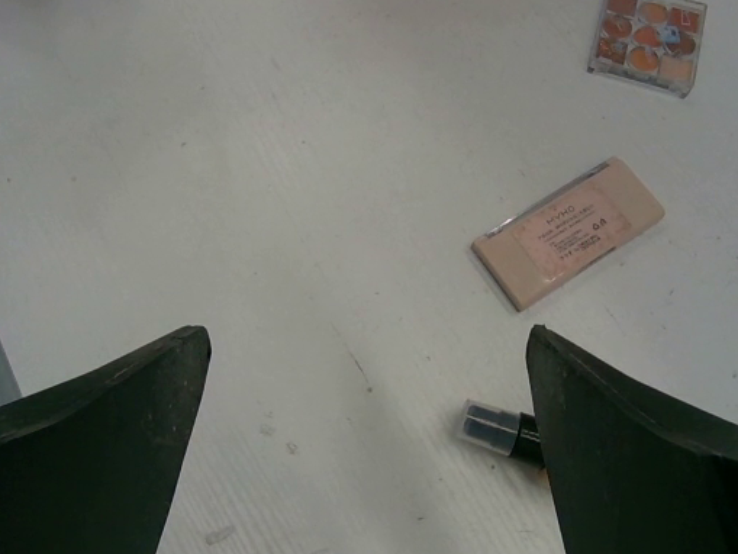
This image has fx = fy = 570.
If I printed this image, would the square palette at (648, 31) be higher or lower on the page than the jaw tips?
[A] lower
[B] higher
[B]
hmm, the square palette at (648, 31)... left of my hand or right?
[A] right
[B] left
[A]
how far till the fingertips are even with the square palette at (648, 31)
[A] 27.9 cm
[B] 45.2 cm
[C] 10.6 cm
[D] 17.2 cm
[A]
